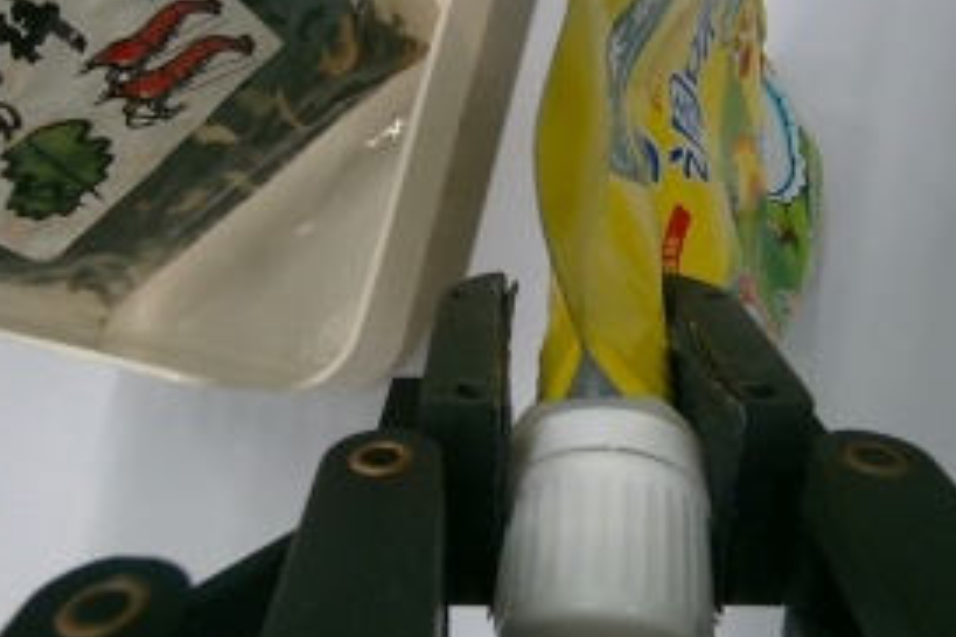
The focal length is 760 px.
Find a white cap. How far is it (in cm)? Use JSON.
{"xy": [607, 561], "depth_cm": 7.2}
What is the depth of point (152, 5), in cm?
19.1
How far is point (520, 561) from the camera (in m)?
0.075
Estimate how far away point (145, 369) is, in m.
0.201
